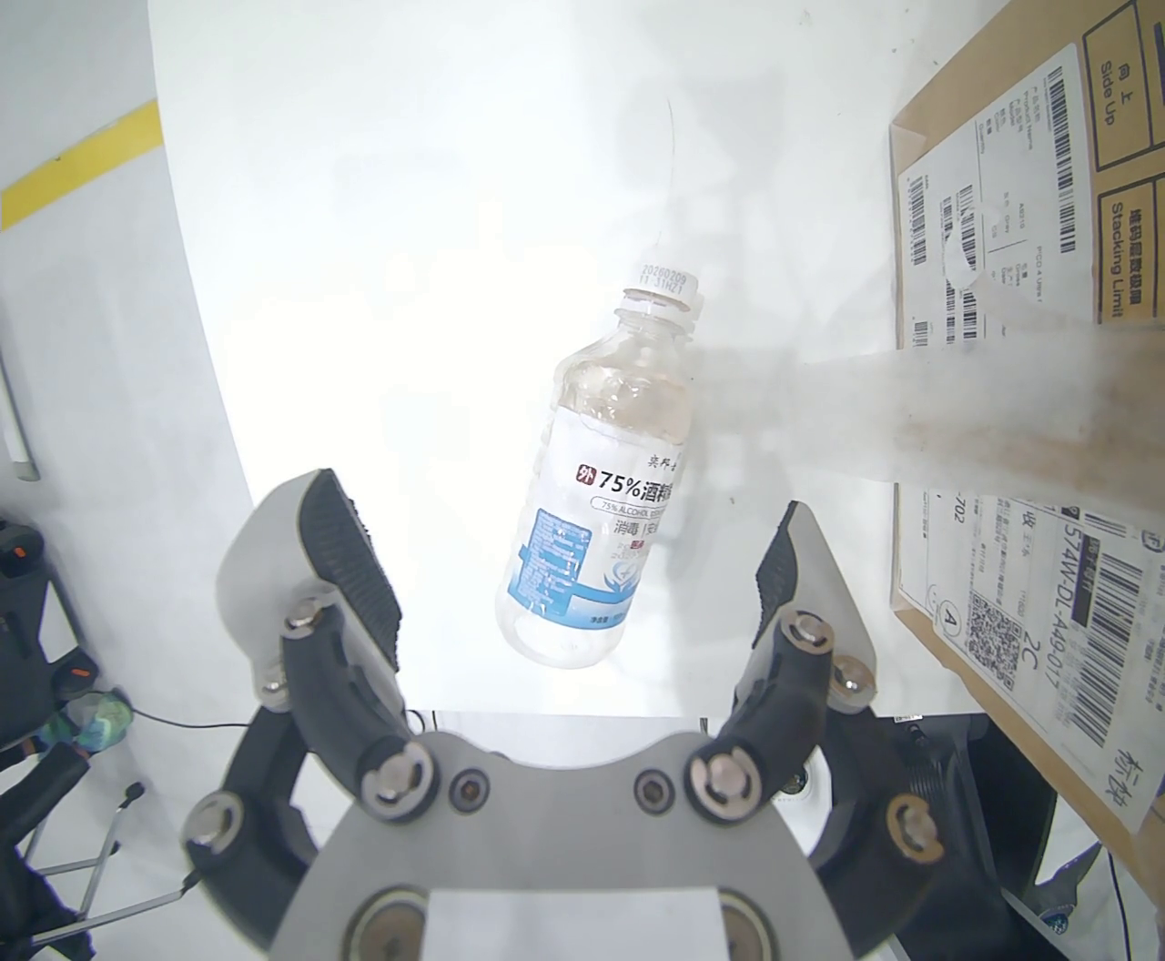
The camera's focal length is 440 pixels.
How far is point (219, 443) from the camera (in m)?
1.006
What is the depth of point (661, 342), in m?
0.168
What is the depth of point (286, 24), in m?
0.200
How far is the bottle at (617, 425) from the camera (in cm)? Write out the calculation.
Actual span ≈ 17.3 cm
Opposite edges: (554, 665), (659, 266)
Span in the image = √((659 - 554)² + (665 - 266)²) = 413 px
Distance from the camera = focal length × actual span / span in the image = 440 × 17.3 / 413 = 18.4 cm
